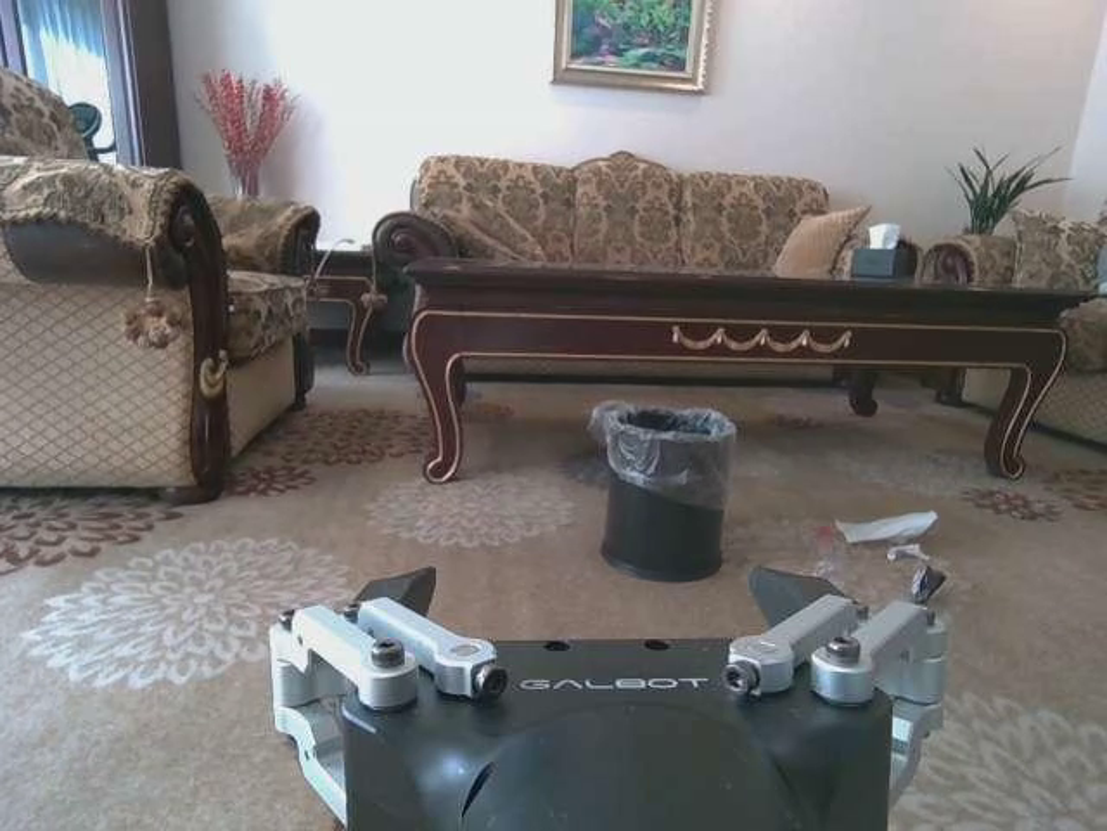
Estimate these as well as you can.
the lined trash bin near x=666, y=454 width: 20.2 cm.
